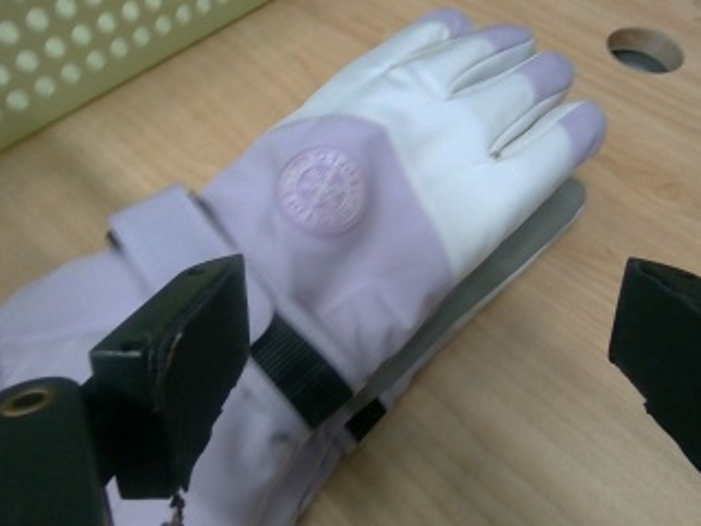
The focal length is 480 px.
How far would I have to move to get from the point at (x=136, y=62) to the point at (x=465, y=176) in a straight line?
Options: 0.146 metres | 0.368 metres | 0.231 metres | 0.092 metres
0.231 metres
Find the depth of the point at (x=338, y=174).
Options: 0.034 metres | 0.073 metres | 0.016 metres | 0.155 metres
0.155 metres
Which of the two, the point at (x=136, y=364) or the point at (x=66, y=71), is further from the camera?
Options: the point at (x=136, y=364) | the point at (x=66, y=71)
the point at (x=66, y=71)
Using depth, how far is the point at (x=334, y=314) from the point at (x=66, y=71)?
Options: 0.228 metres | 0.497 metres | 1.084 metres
0.228 metres
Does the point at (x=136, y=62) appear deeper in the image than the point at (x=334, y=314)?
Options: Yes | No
Yes
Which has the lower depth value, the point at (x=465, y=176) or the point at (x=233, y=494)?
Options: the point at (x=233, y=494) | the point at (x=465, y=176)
the point at (x=233, y=494)
